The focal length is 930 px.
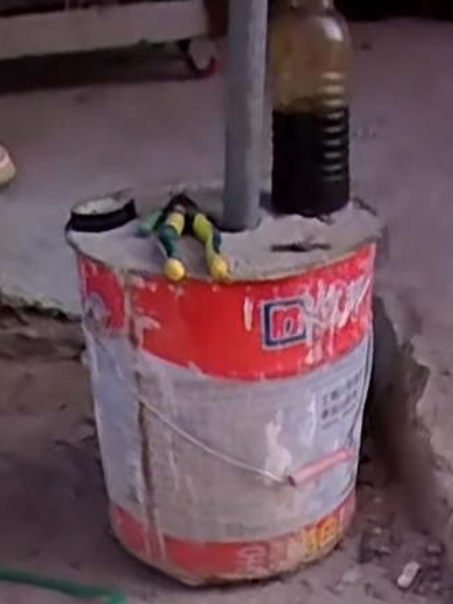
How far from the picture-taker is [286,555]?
0.889 meters

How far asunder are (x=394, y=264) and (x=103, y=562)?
1.750 ft

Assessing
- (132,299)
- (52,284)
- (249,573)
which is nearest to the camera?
(132,299)

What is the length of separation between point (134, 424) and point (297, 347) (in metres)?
0.168

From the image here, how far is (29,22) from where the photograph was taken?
1707mm

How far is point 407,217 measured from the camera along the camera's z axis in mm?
1346

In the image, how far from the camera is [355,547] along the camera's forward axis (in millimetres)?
944

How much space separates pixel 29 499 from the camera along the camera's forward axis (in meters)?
1.081

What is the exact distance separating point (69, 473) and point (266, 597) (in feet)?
1.084

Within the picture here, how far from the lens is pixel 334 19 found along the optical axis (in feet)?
2.746

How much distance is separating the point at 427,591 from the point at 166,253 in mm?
415

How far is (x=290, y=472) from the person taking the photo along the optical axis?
0.857 meters

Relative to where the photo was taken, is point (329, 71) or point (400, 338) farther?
point (400, 338)

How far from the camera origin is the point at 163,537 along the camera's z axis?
0.892 m

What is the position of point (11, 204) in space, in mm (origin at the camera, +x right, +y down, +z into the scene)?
(-324, -146, 1450)

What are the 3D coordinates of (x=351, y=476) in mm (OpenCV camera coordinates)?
(129, 181, 946)

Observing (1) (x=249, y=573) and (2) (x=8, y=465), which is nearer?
(1) (x=249, y=573)

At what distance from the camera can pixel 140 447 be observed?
0.861 m

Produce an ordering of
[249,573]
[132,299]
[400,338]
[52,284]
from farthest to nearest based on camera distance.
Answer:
[52,284], [400,338], [249,573], [132,299]

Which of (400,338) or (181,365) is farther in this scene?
(400,338)

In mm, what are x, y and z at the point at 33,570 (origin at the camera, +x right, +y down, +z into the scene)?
(-204, 284, 975)

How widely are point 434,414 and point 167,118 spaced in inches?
31.17

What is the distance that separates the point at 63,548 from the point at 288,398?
34.0 cm
